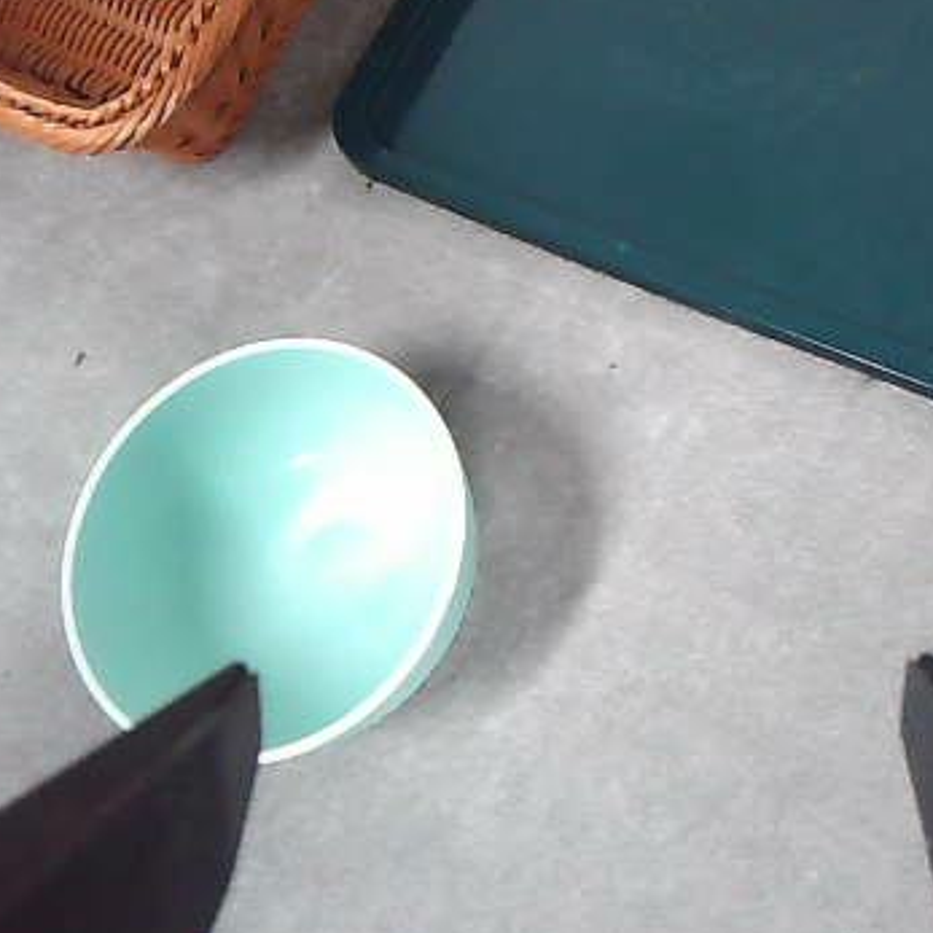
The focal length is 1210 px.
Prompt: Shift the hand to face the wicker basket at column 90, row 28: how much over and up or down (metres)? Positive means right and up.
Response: (-0.19, 0.04)

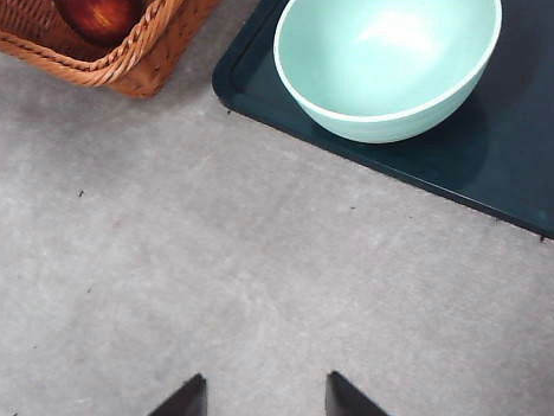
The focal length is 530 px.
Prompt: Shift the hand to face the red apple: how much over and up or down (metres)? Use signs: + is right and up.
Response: (-0.11, 0.10)

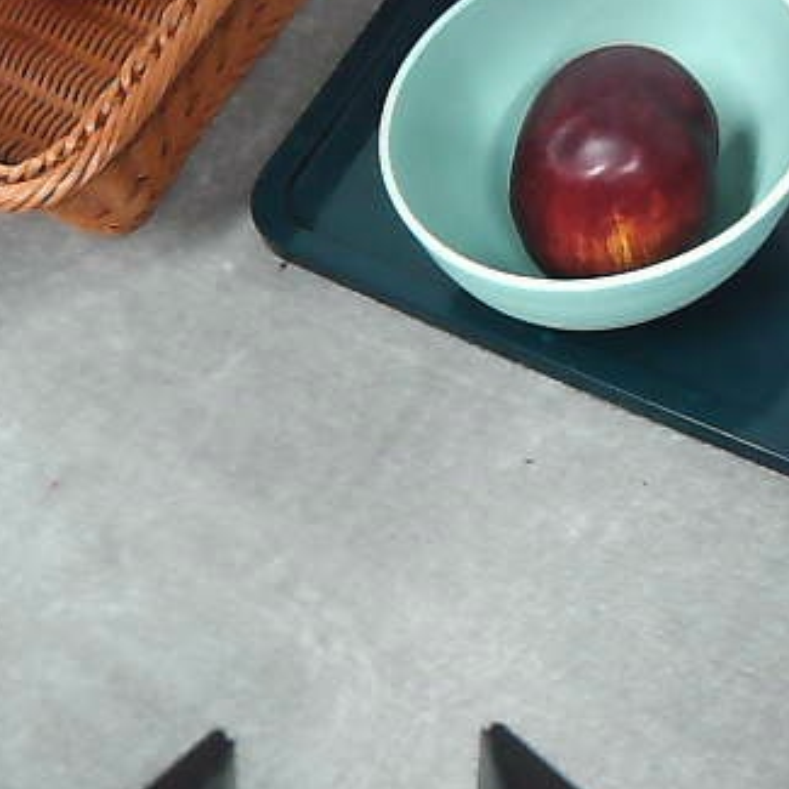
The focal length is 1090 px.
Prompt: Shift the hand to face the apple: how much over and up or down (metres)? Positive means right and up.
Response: (0.07, 0.06)

